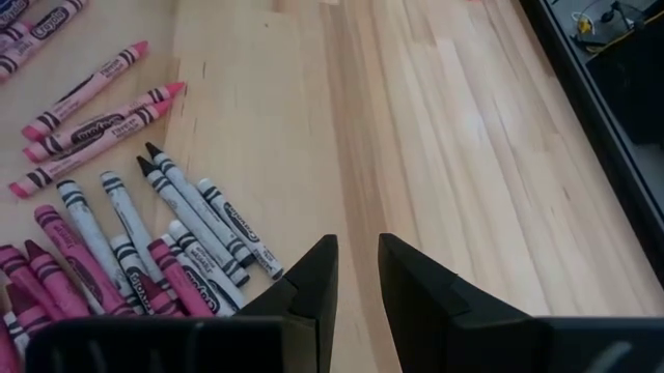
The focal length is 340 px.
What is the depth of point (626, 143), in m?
0.318
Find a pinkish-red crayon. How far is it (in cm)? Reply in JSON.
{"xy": [95, 280], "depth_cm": 15.1}
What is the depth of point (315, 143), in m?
0.233
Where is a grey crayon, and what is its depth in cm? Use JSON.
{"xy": [73, 196], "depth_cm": 16.7}
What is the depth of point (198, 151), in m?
0.204
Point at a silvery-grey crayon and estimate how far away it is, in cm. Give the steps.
Location: (158, 180)
Edges: (138, 157), (244, 283)
Size in the image = √((244 − 138)² + (283 − 157)²) = 165 px
Actual size ≈ 9.2 cm
Distance = focal length × actual size ÷ size in the image = 340 × 9.2 ÷ 165 = 19.0 cm
